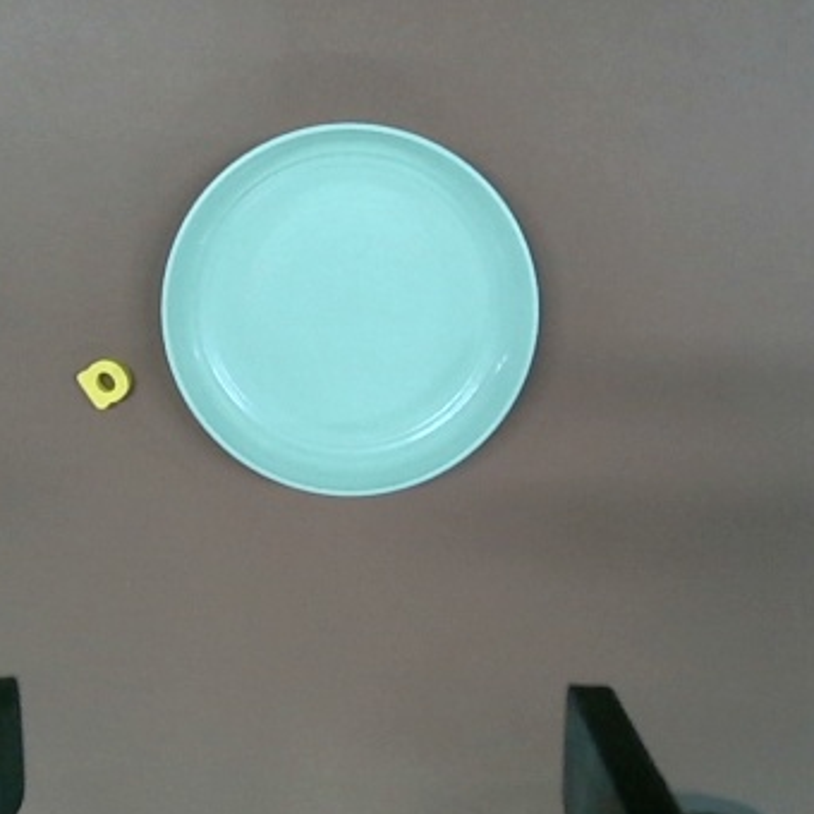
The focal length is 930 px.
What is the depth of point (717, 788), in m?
0.577
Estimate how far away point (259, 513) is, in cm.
54.0
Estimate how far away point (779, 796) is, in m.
0.578
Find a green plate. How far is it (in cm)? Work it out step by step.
Pixel: (348, 305)
Edge pixels: (163, 310), (537, 310)
Size in pixels = 537 - 163 = 374 px
True size ≈ 19.8 cm
Distance from the camera = focal length * true size / size in pixels = 930 * 19.8 / 374 = 49.2 cm
